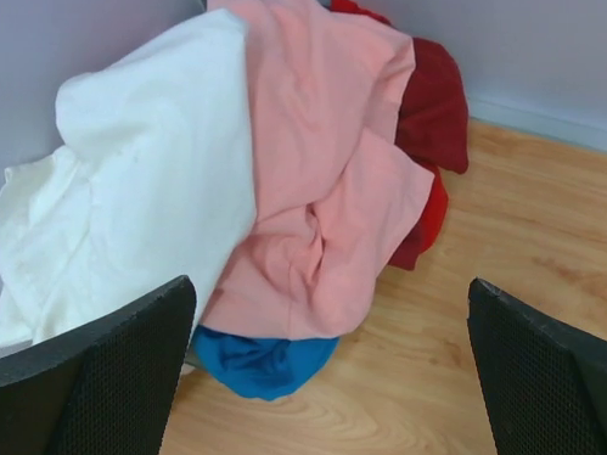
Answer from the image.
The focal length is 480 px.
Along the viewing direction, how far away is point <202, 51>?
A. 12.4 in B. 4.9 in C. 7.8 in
A

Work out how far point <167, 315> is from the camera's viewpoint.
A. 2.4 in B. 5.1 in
B

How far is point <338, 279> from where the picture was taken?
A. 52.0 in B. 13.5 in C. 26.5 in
B

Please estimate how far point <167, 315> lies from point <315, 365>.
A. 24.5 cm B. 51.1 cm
A

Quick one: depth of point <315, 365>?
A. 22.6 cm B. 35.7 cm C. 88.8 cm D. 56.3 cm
B

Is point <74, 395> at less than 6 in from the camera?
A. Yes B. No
A

